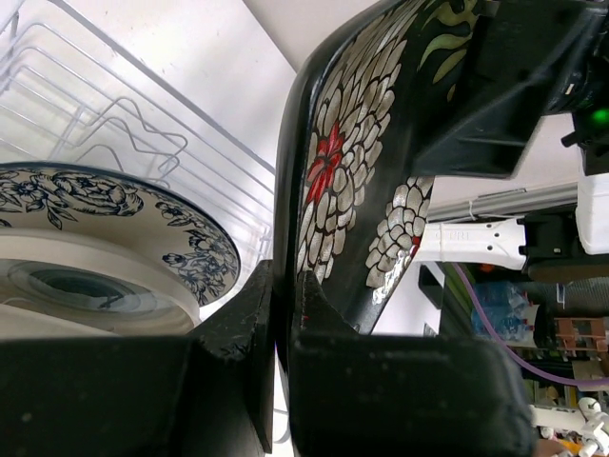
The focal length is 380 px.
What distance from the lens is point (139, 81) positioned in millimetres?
475

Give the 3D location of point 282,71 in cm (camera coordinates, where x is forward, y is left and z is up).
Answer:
(70.9, 4.3, 30.5)

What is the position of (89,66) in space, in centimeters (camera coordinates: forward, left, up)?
(43.0, 25.0, 19.3)

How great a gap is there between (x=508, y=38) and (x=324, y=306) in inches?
8.10

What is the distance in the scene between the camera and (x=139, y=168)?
0.46 meters

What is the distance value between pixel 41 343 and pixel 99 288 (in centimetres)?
29.9

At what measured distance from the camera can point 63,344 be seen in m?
0.03

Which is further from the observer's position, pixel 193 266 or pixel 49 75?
pixel 49 75

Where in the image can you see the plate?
[357, 162]

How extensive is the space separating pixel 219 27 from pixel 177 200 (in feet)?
1.52

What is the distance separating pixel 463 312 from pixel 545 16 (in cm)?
379.6

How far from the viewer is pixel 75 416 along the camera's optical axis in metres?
0.03

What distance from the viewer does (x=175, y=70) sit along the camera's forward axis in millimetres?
520

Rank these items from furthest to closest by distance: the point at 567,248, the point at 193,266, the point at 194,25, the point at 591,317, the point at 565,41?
the point at 591,317 > the point at 194,25 > the point at 567,248 > the point at 193,266 > the point at 565,41

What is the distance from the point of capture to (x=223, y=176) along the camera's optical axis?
55.3 cm

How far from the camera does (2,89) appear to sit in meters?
0.36

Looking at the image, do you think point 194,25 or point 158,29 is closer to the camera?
point 158,29

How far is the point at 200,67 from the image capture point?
556 millimetres
